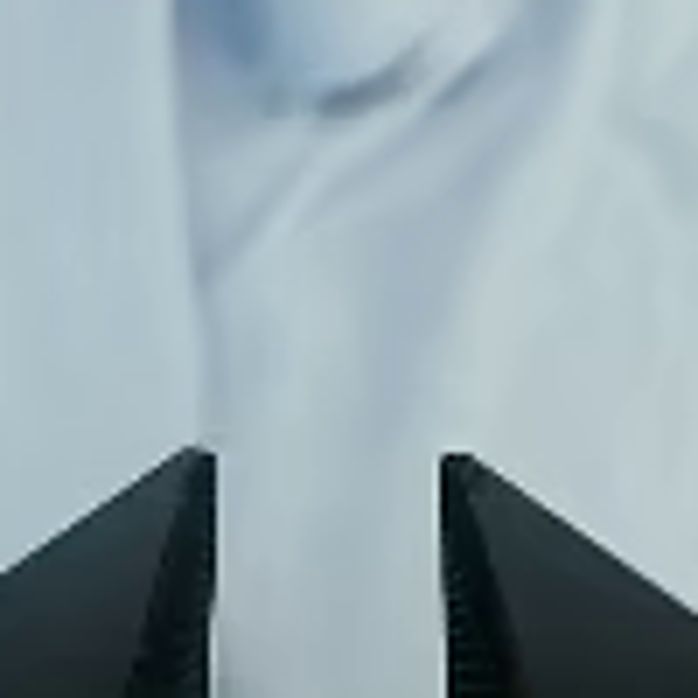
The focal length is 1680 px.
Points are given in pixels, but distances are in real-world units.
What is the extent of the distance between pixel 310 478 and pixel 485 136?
0.265 ft

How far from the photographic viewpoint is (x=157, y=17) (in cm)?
29.2

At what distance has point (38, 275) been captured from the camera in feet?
0.956

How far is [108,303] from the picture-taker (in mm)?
303

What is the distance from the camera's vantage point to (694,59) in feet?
1.293

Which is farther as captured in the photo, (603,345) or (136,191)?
(603,345)

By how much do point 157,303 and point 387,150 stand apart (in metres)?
0.060

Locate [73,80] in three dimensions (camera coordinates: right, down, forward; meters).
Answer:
(-0.047, -0.046, 0.284)

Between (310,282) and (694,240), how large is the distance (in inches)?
4.83

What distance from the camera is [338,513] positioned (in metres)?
0.359

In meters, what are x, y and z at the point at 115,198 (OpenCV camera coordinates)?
(-0.041, -0.027, 0.297)

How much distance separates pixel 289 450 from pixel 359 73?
7.8 cm

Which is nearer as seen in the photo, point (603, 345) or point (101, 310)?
point (101, 310)

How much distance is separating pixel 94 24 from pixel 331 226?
0.071 metres

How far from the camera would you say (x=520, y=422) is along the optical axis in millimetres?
388

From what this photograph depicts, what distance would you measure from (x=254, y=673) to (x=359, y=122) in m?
0.119

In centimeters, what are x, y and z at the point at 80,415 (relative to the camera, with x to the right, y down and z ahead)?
(-4.9, 1.2, 30.7)

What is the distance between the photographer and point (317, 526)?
35.6cm

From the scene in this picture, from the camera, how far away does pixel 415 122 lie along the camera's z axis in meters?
0.340

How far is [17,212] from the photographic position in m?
0.285
